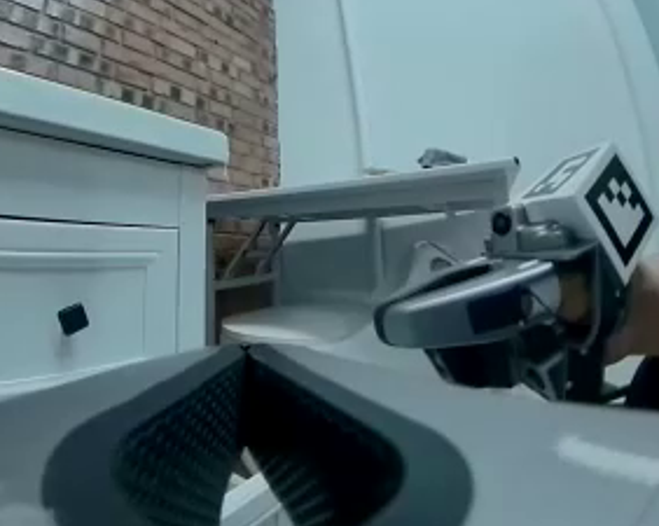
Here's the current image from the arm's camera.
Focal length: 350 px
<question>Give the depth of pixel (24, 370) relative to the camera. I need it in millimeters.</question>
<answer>291 millimeters</answer>
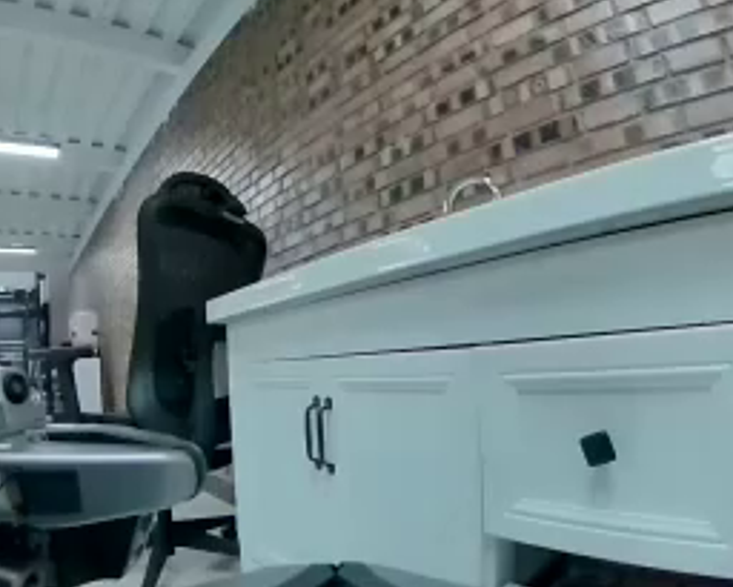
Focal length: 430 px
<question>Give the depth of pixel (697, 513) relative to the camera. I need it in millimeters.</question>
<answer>297 millimeters</answer>
